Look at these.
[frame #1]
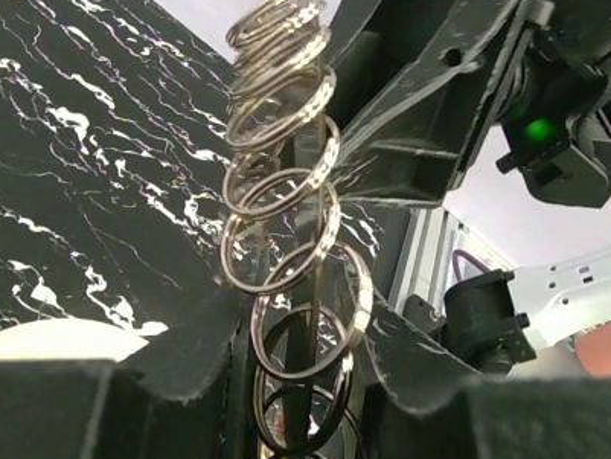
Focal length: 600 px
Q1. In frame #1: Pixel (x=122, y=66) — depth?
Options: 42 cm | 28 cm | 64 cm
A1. 64 cm

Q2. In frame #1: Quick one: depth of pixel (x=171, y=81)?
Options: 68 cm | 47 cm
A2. 68 cm

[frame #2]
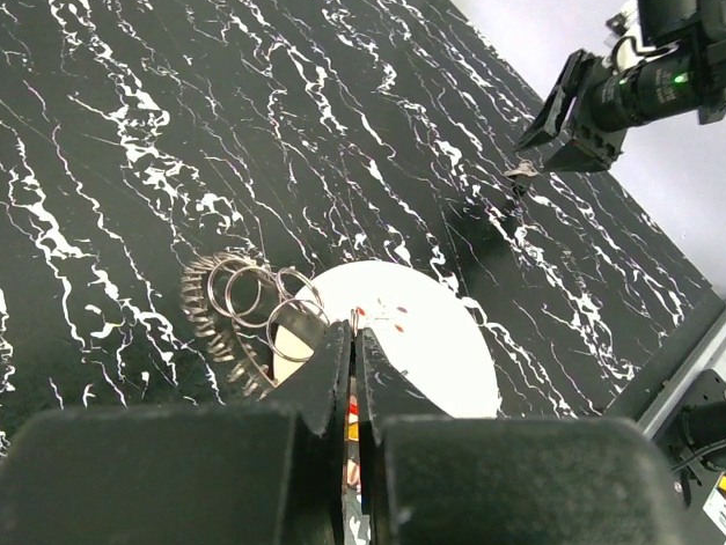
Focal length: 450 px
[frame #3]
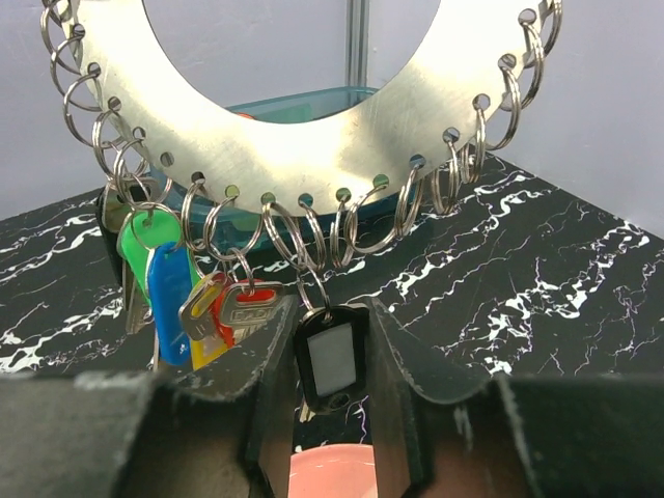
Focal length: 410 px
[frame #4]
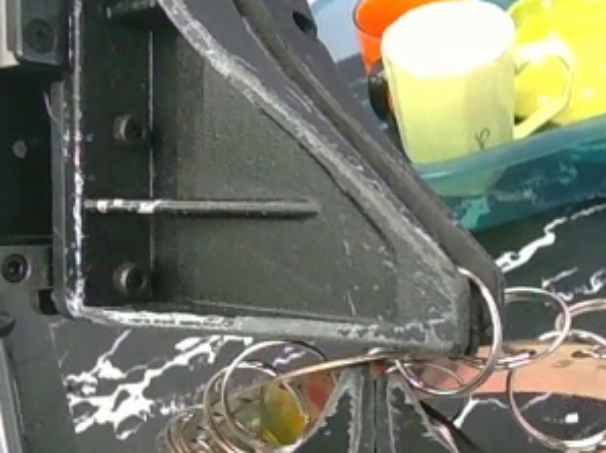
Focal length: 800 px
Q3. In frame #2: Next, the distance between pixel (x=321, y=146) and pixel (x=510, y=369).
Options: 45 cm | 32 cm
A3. 32 cm

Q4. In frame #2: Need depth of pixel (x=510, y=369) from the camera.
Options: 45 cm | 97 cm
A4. 45 cm

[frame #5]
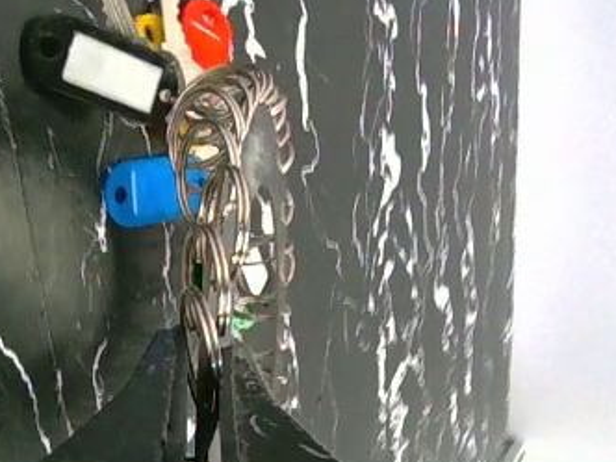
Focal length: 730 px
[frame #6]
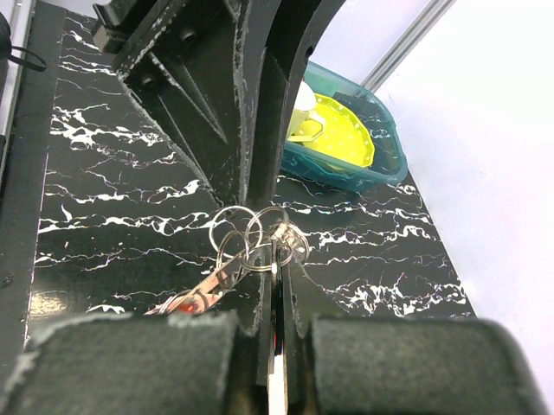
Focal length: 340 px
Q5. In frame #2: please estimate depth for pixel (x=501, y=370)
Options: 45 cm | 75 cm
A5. 45 cm

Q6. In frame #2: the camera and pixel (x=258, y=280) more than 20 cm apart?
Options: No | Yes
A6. Yes

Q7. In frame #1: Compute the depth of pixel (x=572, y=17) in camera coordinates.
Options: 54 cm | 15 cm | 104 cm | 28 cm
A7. 28 cm

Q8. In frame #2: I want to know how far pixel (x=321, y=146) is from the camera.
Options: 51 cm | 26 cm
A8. 51 cm

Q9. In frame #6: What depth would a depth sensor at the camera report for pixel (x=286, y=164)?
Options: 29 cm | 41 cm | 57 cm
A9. 57 cm

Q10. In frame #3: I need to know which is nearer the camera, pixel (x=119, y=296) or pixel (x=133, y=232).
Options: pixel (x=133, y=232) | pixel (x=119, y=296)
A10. pixel (x=133, y=232)

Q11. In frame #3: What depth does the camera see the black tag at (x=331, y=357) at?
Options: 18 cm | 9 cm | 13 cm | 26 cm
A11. 13 cm

